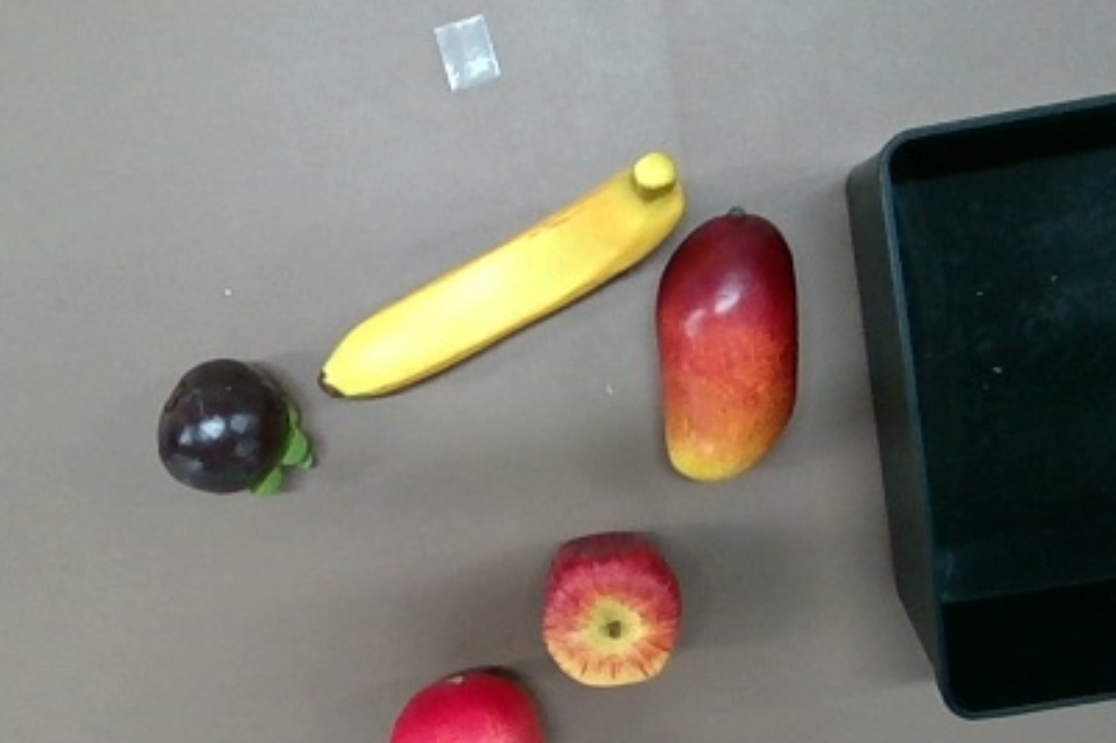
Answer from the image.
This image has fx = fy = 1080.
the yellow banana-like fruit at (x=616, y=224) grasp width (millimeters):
36
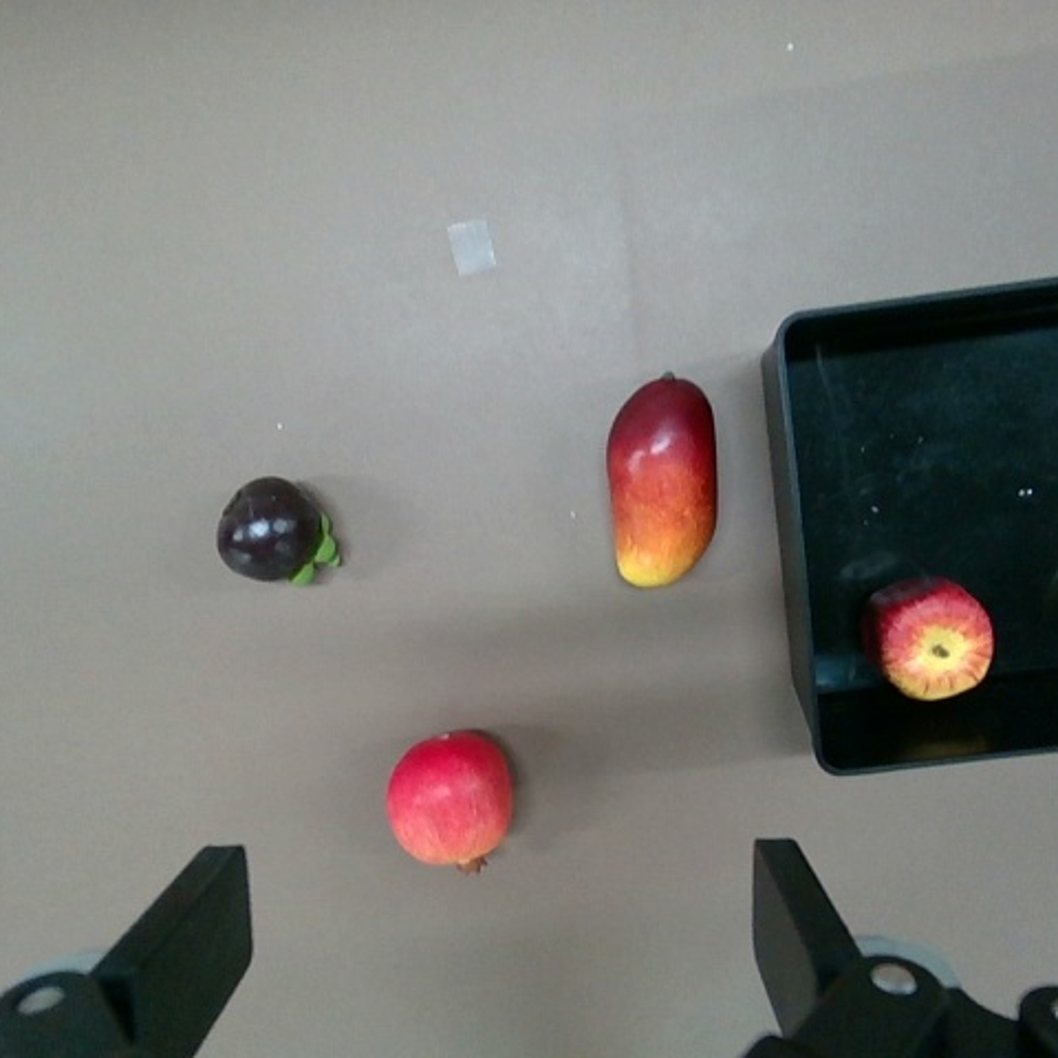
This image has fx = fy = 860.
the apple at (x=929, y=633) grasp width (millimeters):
68
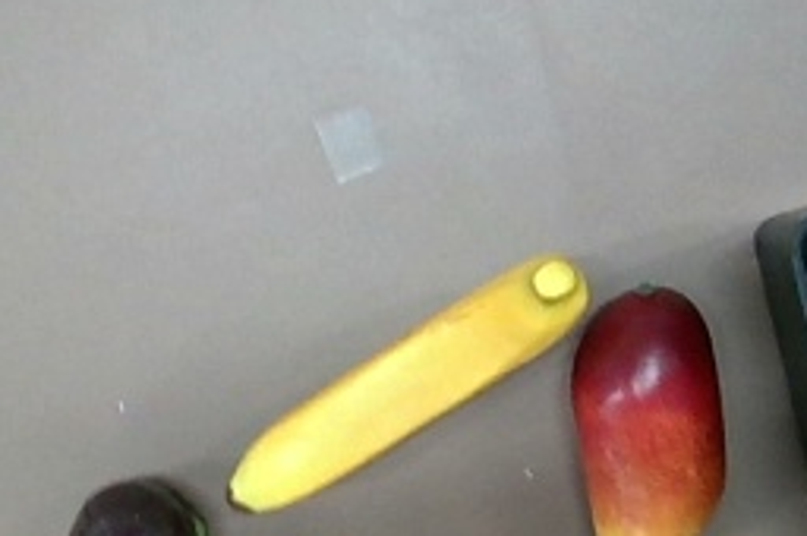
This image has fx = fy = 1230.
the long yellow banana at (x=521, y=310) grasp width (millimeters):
35
